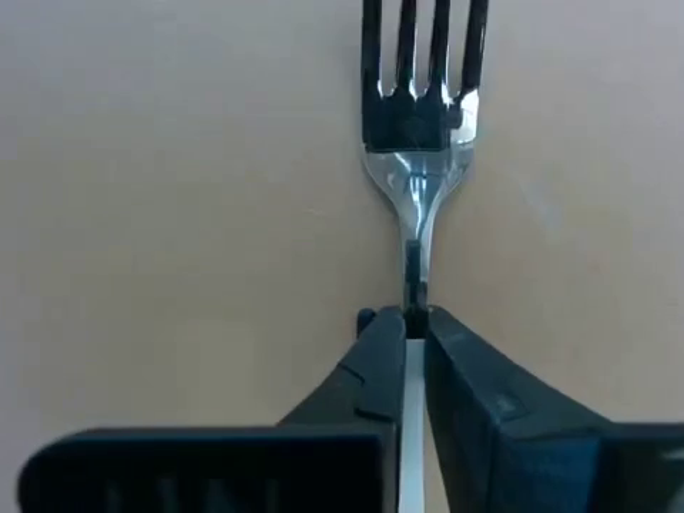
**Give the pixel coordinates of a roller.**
I don't see a roller.

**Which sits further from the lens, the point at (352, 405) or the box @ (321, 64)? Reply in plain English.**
No box in view, so I can't say.

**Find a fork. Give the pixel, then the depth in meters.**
(416, 128), 0.110 meters

